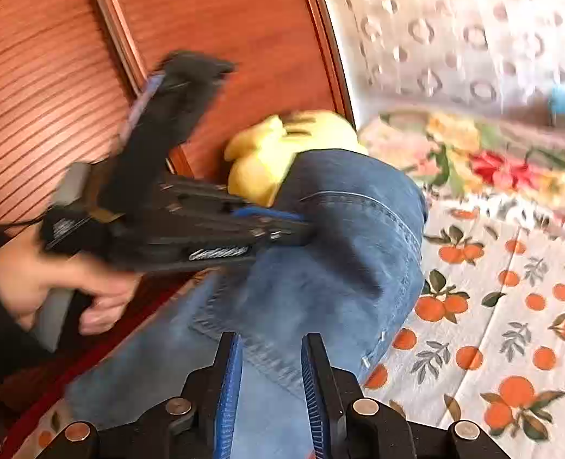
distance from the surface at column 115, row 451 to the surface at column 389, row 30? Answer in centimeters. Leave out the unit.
213.9

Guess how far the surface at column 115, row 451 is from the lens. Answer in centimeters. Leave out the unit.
6.1

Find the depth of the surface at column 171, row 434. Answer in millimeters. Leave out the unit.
66

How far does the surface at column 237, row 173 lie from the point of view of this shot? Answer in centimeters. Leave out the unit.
76.7

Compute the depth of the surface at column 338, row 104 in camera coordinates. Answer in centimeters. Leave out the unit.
120.4

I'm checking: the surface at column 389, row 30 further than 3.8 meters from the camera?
Nope.

